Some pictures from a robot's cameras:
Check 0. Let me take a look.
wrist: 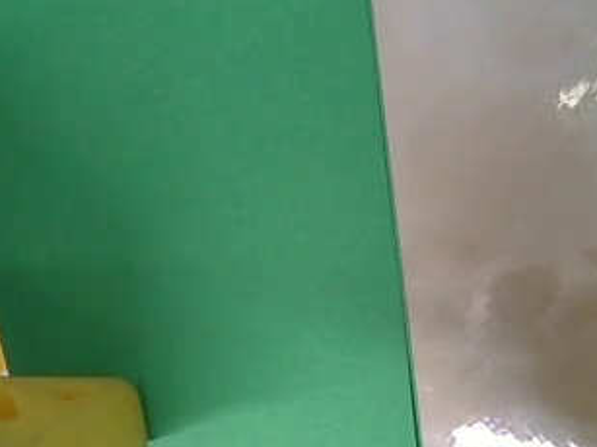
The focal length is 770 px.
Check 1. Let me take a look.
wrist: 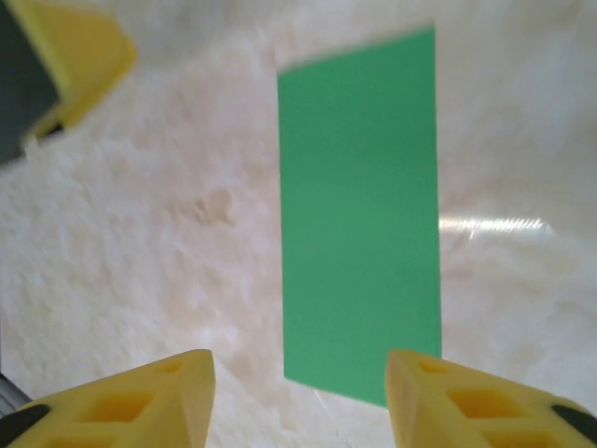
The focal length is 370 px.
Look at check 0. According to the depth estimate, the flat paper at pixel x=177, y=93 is 118 millimeters from the camera.
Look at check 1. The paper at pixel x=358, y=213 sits 200 millimeters from the camera.
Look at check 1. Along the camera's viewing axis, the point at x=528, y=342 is 155 millimeters out.
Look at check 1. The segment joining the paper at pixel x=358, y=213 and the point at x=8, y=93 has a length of 155 millimeters.
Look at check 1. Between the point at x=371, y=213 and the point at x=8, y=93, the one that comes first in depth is the point at x=8, y=93.
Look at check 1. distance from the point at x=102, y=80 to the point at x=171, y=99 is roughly 170 millimeters
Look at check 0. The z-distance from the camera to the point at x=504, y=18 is 91 millimeters.
